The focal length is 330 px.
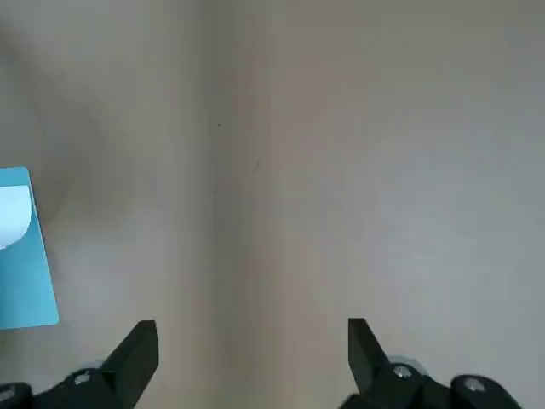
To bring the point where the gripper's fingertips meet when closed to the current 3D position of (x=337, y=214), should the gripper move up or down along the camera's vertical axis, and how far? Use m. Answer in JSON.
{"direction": "up", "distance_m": 0.039}

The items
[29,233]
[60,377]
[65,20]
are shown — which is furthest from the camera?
[60,377]

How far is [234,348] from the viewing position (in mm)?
649

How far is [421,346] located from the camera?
645 millimetres

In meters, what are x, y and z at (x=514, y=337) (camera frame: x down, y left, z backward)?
(0.258, -0.472, -0.641)

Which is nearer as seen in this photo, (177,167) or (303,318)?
(177,167)

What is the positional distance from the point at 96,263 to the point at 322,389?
0.51 metres

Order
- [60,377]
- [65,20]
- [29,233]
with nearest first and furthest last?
[65,20] → [29,233] → [60,377]

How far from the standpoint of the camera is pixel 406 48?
1.846 feet

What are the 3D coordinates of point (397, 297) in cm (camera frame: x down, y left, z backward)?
(17.6, -23.7, -63.1)

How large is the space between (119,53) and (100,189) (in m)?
0.24

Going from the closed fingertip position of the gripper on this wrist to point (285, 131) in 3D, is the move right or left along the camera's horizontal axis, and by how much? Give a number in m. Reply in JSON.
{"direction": "right", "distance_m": 0.030}

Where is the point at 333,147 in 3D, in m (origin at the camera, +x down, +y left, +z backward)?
(-0.104, -0.107, -0.589)

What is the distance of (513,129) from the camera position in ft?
1.91

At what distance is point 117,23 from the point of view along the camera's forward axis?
560 millimetres

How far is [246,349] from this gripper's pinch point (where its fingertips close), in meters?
0.55

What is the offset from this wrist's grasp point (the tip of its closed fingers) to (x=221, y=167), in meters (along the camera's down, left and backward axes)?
(-0.124, 0.085, -0.440)

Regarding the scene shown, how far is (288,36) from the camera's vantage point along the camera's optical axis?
1.842 ft

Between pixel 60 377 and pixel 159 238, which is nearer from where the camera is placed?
pixel 159 238

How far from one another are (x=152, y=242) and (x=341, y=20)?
0.52m

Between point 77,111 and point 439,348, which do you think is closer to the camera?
point 77,111

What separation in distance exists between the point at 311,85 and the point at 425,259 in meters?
0.38

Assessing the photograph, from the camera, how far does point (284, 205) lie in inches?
23.84

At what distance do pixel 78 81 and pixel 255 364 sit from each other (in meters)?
0.62

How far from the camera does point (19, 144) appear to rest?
0.59 metres

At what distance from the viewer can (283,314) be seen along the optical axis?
2.091ft

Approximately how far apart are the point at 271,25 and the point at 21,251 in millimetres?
620
